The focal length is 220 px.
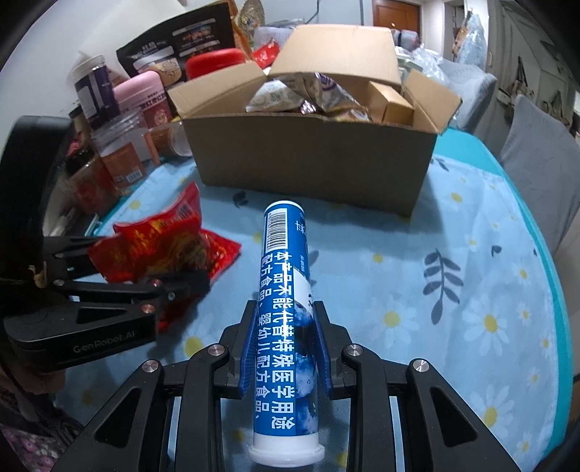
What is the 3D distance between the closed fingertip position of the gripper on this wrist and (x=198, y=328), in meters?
0.066

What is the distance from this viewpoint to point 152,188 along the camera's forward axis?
25.9cm

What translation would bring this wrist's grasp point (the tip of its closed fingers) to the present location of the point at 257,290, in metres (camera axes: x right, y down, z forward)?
(-0.021, -0.006, 0.029)

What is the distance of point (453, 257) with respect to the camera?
15.5 centimetres

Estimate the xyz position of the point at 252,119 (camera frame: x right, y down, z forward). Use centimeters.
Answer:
(-2.6, -10.2, 15.7)

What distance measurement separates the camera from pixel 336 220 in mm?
192

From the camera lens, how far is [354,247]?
173mm

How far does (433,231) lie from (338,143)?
4.64 inches

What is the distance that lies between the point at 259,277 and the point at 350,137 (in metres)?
0.124

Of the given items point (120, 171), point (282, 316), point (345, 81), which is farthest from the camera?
point (345, 81)

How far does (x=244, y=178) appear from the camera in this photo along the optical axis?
218 mm

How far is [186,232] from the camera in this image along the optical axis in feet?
0.440

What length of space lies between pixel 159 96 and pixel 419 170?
0.419 meters

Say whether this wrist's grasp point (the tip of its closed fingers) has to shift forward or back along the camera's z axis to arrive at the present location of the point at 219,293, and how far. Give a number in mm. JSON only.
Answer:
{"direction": "forward", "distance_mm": 30}

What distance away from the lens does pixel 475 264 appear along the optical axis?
147 mm

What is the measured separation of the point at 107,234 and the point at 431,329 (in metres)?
0.336

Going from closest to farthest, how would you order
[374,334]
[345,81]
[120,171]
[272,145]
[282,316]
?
[282,316]
[374,334]
[272,145]
[120,171]
[345,81]

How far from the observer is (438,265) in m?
0.153

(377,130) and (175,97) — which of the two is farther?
(175,97)

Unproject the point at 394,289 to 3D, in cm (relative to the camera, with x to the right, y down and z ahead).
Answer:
(7.9, 3.0, 14.6)

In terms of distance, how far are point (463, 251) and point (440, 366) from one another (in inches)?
4.33

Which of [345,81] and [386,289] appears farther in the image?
[345,81]

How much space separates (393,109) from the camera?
198 millimetres

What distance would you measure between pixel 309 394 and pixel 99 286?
0.114 meters

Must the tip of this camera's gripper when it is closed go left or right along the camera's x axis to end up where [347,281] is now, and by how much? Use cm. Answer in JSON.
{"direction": "right", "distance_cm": 4.4}

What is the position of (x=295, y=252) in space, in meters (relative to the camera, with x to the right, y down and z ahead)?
(0.006, 0.003, 0.118)

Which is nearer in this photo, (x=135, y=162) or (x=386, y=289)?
(x=386, y=289)
